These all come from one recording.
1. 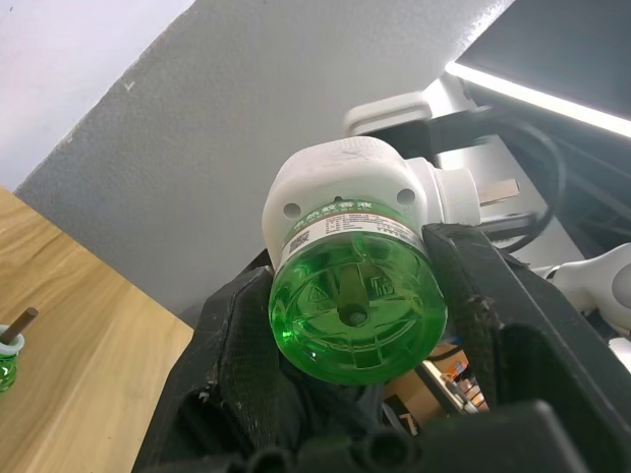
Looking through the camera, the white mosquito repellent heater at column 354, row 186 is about 12 centimeters away.
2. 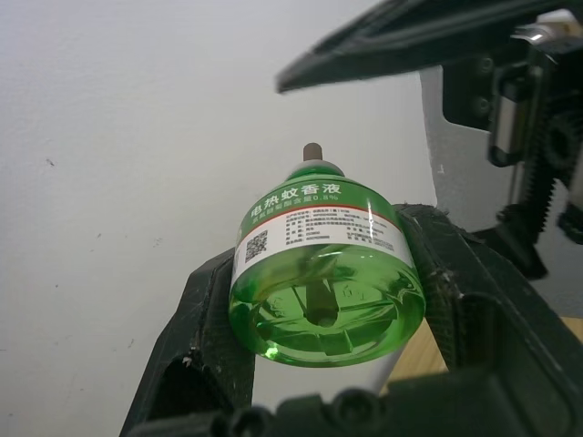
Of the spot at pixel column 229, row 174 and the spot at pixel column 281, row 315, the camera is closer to the spot at pixel column 281, row 315.
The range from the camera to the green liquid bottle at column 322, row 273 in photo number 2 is 7 centimeters.
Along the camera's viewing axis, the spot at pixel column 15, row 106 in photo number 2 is 15 centimeters out.
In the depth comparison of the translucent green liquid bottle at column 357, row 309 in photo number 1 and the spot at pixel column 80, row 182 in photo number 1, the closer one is the translucent green liquid bottle at column 357, row 309 in photo number 1.
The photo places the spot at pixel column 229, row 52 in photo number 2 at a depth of 26 centimeters.
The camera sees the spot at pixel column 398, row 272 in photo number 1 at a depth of 10 centimeters.
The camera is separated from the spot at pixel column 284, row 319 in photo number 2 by 8 centimeters.
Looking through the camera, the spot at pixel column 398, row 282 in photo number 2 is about 7 centimeters away.
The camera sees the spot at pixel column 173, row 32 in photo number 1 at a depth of 62 centimeters.
